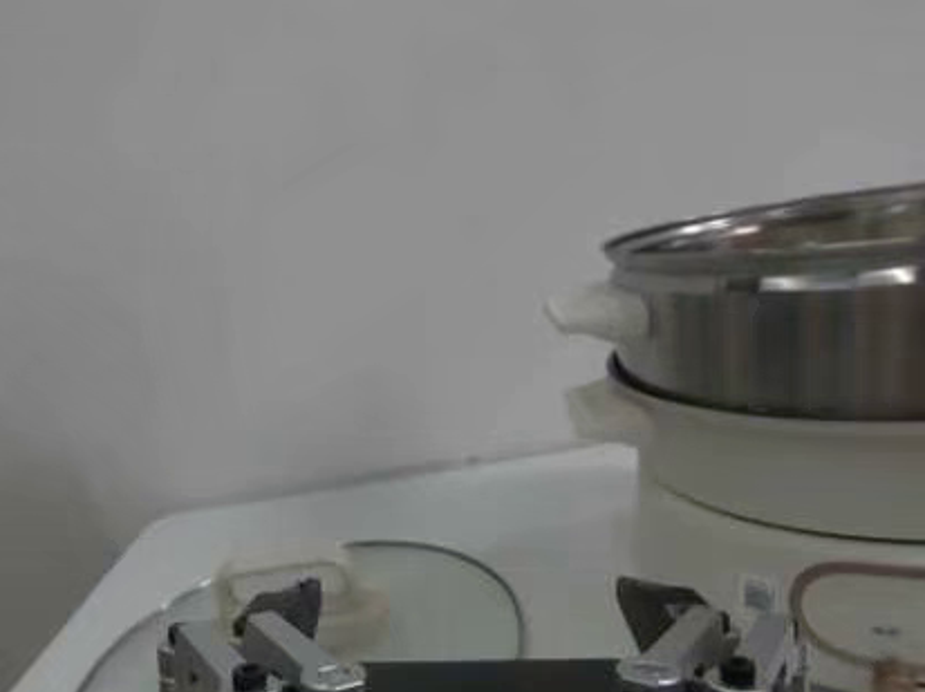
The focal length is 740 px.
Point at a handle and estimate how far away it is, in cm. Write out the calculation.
Pixel: (601, 312)
Opposite edges: (545, 312), (648, 312)
Span in the image = 648 - 545 = 103 px
Real span ≈ 5.7 cm
Depth = focal length * real span / span in the image = 740 * 5.7 / 103 = 41.0 cm
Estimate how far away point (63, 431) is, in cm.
74.4
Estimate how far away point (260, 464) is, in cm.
75.8
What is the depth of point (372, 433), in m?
0.75
